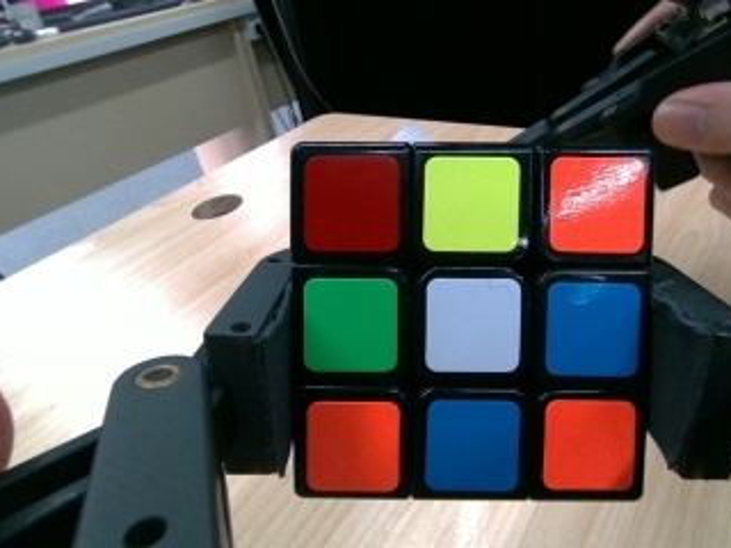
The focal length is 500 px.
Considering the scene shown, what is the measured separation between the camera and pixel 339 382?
83 mm

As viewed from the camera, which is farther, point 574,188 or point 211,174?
point 211,174

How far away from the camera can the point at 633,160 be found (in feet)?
0.253

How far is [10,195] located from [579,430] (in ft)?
5.439

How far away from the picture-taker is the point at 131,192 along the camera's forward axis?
1646mm

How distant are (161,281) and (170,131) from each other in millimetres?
1452

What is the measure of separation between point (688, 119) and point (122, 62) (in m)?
1.679

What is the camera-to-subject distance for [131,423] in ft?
0.206

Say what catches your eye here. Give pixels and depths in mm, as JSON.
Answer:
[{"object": "cube", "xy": [471, 320], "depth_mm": 80}]

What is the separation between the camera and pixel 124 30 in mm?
1471

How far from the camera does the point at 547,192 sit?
0.257 feet

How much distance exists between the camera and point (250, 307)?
0.262 ft

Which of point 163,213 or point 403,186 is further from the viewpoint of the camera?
point 163,213

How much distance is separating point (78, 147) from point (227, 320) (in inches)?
65.54

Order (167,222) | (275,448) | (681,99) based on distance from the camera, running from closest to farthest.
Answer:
(275,448) < (681,99) < (167,222)

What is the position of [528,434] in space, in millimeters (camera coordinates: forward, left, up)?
(80, -27, -27)

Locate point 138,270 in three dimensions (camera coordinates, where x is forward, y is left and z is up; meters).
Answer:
(0.412, 0.181, 0.003)

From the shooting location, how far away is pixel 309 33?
52.24 inches
